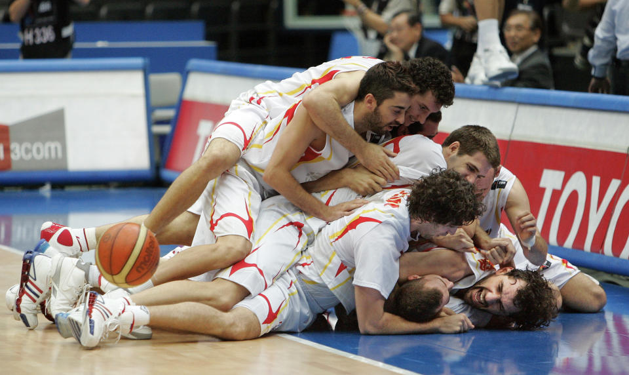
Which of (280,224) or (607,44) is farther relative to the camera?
(607,44)

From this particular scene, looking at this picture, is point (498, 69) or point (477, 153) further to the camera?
point (498, 69)

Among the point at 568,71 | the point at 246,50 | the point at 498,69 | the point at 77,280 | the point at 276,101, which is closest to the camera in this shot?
the point at 77,280

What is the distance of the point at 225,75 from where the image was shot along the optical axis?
2153 centimetres

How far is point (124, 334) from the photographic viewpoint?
966 centimetres

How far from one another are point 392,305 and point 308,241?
835mm

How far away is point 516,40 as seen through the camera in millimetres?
18531

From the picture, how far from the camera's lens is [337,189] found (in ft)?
38.3

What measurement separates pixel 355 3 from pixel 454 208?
14645 mm

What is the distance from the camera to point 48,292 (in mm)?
10406

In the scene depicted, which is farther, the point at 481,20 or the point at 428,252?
the point at 481,20

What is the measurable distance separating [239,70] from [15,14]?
3.32 meters

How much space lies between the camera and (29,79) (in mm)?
21750

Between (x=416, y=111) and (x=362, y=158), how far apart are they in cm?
53

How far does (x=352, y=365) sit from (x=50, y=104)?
12.9 meters

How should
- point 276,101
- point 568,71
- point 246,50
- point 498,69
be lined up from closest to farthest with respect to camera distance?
point 276,101
point 498,69
point 568,71
point 246,50

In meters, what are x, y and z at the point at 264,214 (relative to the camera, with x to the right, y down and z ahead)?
(-0.32, 0.17, 11.58)

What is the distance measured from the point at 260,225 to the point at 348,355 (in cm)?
179

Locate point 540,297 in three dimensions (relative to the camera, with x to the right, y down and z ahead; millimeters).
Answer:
(1362, 666, 10805)

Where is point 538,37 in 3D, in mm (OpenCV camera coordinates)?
(2334, -1562, 18687)

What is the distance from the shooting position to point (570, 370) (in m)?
9.53

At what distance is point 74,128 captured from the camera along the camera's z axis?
21672mm

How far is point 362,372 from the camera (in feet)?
29.8
